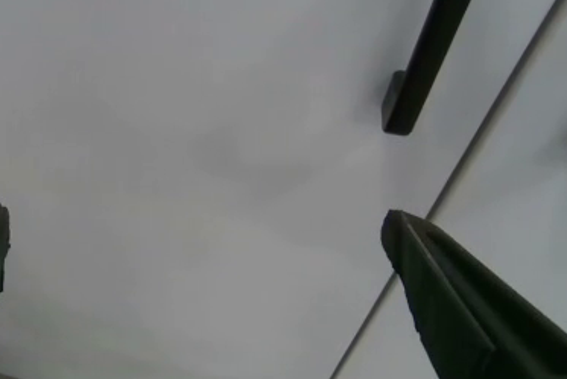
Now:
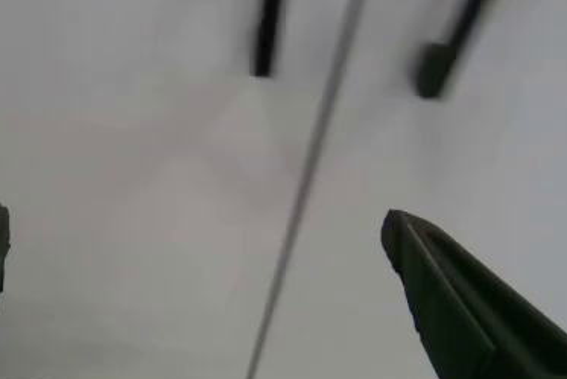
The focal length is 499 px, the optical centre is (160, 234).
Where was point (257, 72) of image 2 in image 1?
[388, 127]
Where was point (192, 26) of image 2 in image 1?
[322, 67]
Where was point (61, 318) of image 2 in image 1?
[115, 340]
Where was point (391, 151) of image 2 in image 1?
[526, 222]
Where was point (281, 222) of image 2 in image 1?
[377, 279]
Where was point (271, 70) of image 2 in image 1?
[408, 124]
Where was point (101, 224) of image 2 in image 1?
[175, 256]
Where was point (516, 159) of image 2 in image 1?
out of view
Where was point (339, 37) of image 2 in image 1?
[496, 95]
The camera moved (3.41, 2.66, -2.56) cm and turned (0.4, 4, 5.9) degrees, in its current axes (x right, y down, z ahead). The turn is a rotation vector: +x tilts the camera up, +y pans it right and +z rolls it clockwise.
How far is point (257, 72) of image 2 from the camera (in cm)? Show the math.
Same point in image 1: (388, 127)
Lens distortion: small
Without the rotation = (388, 127) rotated by (-0.4, -4, -5.9) degrees = (335, 113)
Parallax in x = 335 - 257 = 78 px
Pixels from centre = 335 - 160 = 175 px
Depth = (focal length * move right - pixels from centre * move ahead) / parallax = (499 * 3.41 - 175 * (-2.56)) / 78 = (1701.59 - (-448)) / 78 = 2149.59 / 78 = 27.6 cm
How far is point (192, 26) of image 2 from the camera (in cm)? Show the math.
Same point in image 1: (322, 67)
Lens distortion: small
Without the rotation = (322, 67) rotated by (-0.4, -4, -5.9) degrees = (267, 60)
Parallax in x = 267 - 192 = 75 px
Pixels from centre = 267 - 160 = 107 px
Depth = (focal length * move right - pixels from centre * move ahead) / parallax = (499 * 3.41 - 107 * (-2.56)) / 75 = (1701.59 - (-273.92)) / 75 = 1975.51 / 75 = 26.3 cm
